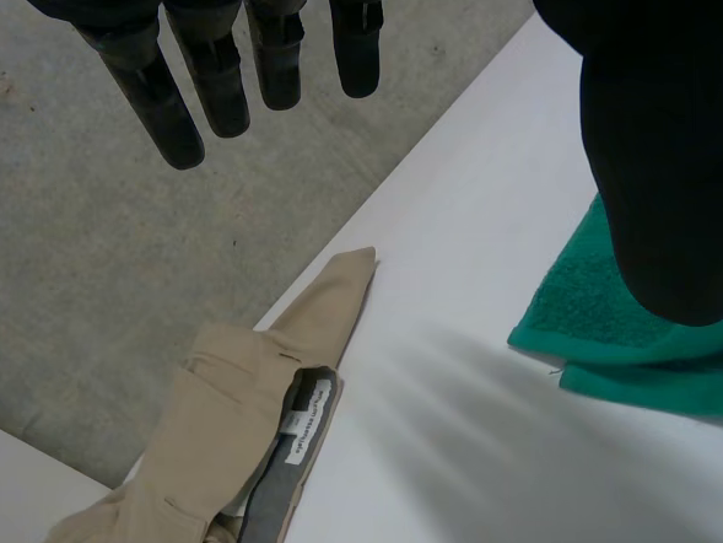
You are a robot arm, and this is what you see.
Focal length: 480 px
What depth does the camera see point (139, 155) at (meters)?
0.611 m
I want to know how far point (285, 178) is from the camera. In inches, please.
26.8 in
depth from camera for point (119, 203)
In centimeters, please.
61.2 cm
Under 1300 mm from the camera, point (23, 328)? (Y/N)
Y
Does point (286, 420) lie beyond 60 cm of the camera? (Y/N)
N
